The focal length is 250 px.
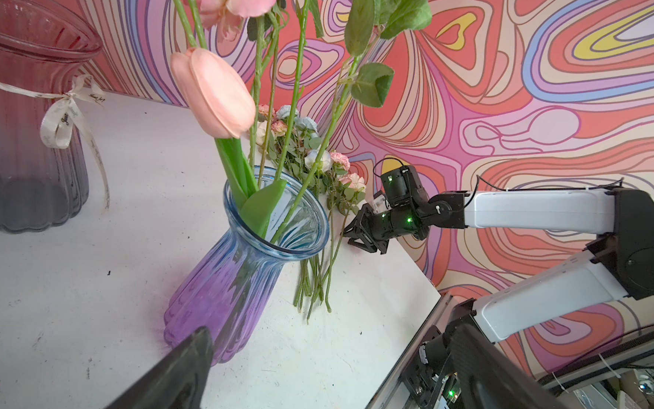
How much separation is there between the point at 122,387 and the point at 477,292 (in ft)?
2.627

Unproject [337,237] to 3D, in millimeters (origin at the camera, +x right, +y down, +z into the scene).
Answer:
(28, 77, 630)

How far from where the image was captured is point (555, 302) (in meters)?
0.366

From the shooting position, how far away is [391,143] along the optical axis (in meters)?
0.859

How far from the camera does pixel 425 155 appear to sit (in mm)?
788

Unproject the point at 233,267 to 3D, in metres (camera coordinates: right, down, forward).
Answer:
(-0.085, 0.054, 0.232)

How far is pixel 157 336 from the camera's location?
29.8 centimetres

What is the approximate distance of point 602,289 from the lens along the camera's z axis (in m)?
0.332

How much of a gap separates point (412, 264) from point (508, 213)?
15.50 inches

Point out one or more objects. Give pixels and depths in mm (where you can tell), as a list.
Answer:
- dark red-grey vase (25, 115)
- peach tulip (213, 92): 129 mm
- blue-to-purple ribbed glass vase (245, 258)

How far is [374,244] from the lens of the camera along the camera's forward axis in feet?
1.791

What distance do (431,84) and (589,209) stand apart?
21.85 inches

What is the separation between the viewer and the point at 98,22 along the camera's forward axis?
0.471m

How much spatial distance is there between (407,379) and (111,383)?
1.402 ft

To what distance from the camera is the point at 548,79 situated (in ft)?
1.936

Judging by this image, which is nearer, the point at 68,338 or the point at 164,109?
the point at 68,338

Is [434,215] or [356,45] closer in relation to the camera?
[356,45]

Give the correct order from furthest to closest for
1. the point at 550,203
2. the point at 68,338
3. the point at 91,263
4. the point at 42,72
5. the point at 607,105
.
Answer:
the point at 607,105
the point at 550,203
the point at 91,263
the point at 68,338
the point at 42,72
